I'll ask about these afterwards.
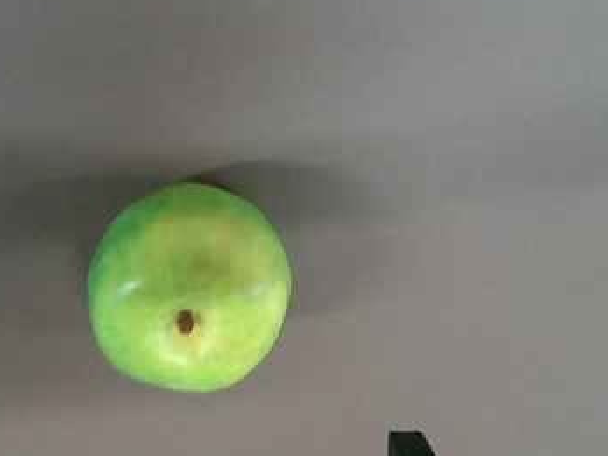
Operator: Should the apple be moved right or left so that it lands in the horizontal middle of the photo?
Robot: Right.
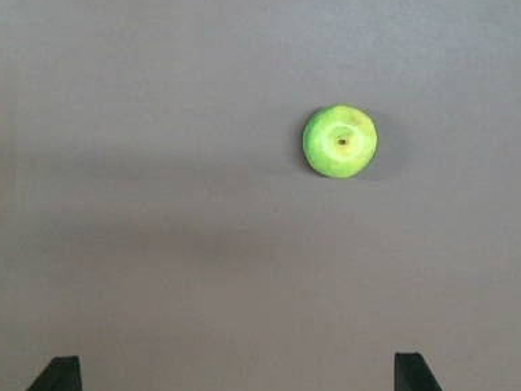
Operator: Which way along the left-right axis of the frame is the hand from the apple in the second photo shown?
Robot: Left.
